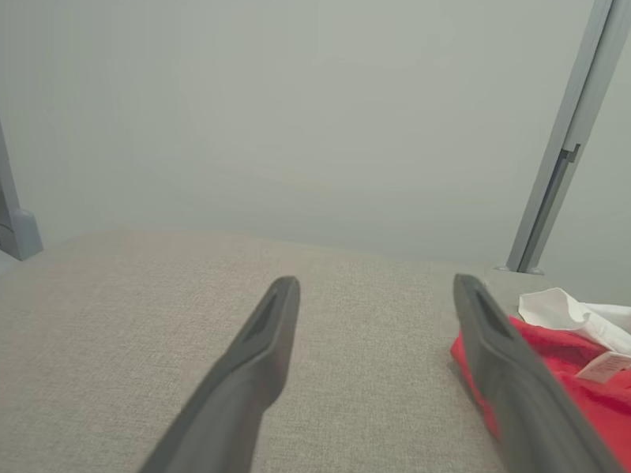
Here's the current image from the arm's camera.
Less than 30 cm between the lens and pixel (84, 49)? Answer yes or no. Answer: No.
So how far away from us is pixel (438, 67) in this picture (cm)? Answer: 61.9 cm.
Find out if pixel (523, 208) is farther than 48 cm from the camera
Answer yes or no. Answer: Yes.
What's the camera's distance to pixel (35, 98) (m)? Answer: 0.712 m.
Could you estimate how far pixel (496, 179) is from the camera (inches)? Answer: 27.1 in.
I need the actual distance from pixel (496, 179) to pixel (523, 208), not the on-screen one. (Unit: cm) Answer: 8.6 cm.
